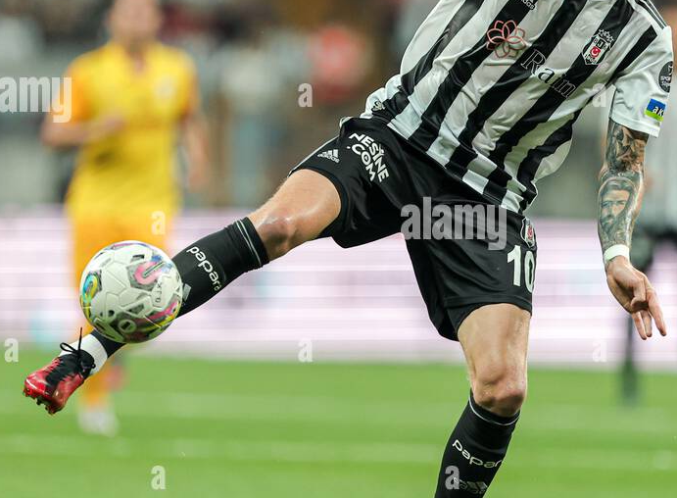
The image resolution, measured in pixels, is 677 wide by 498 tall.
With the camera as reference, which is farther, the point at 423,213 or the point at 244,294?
the point at 244,294

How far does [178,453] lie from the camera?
10972 mm

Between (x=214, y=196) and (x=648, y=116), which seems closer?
(x=648, y=116)

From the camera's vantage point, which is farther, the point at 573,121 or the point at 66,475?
the point at 66,475

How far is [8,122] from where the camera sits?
1970 centimetres

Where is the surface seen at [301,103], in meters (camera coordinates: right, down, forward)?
(-0.42, -1.65, 21.26)

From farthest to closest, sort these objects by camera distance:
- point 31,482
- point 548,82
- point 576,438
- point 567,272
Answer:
point 567,272, point 576,438, point 31,482, point 548,82

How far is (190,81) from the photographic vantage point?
12.7 metres

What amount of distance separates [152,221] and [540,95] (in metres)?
6.46

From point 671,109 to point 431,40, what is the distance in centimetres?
854

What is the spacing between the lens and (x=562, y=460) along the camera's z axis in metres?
11.1

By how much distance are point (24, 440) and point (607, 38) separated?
6.15 meters

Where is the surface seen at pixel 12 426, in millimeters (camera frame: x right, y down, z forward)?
(-2117, 1157, 12259)

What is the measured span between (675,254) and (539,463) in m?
5.02

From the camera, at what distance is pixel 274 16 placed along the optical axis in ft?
80.0

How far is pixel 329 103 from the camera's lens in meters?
22.4

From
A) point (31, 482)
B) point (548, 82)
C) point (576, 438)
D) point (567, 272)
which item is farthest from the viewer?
point (567, 272)

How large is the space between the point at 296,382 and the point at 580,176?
4488mm

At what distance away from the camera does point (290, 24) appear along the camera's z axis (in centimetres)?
2457

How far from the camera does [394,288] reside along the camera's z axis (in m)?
19.0

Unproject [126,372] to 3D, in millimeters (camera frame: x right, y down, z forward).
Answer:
(-1763, 1027, 15691)

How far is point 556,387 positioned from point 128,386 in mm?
3652

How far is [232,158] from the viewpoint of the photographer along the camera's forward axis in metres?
20.2
